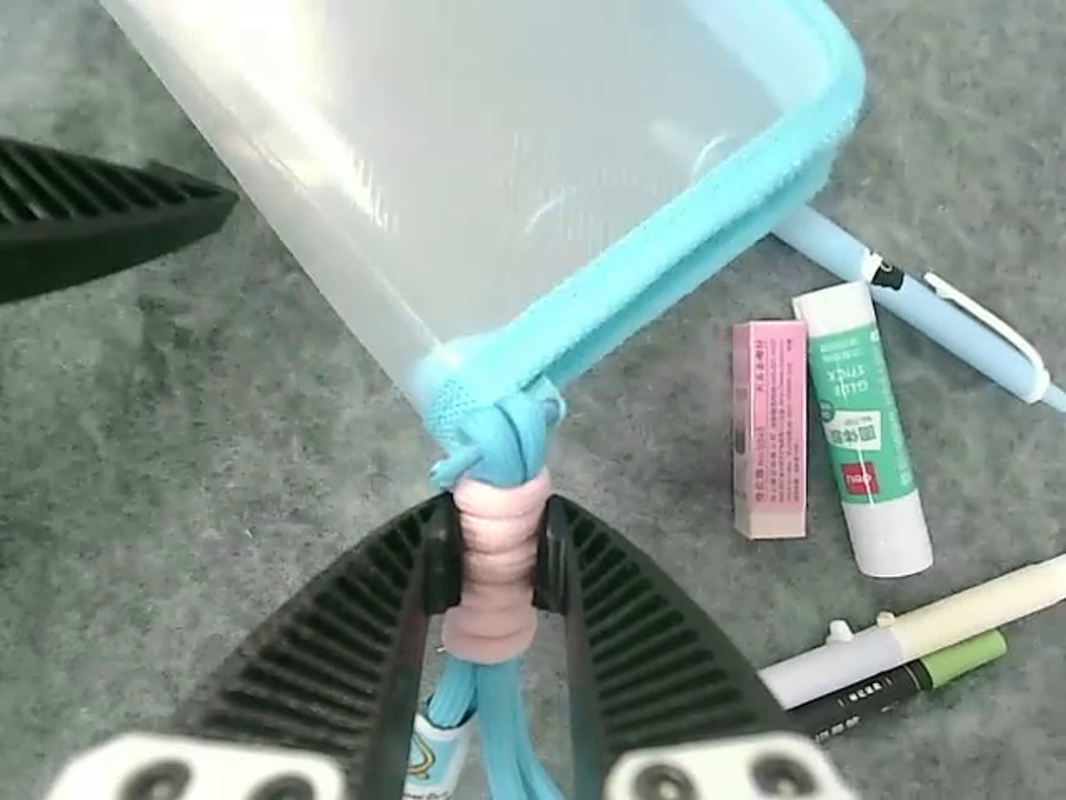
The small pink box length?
5.9 cm

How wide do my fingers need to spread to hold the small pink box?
1.9 cm

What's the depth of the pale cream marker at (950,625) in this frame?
21.4 cm

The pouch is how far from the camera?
18.2 cm

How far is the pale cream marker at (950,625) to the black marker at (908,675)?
1.8 cm

